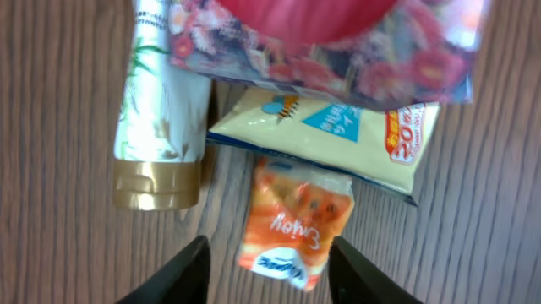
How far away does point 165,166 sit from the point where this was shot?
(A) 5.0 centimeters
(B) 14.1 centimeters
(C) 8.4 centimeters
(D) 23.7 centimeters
(B)
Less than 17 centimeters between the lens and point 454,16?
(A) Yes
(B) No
(A)
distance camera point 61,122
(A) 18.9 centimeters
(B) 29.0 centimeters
(A)
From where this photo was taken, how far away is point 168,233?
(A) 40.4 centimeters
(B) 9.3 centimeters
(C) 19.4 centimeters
(C)
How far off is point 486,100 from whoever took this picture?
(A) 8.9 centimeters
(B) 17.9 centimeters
(B)
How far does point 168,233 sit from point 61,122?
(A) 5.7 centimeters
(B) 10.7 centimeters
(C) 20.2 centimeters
(B)
